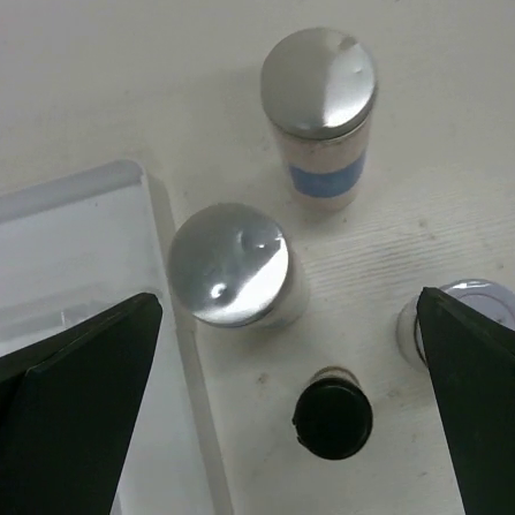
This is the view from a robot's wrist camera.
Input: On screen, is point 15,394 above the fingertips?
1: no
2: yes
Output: 1: no
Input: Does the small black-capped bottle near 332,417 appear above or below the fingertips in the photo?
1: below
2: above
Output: 1: below
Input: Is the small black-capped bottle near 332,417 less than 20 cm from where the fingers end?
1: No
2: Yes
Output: 2: Yes
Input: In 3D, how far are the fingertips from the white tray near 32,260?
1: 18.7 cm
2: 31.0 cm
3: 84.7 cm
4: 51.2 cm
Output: 2: 31.0 cm
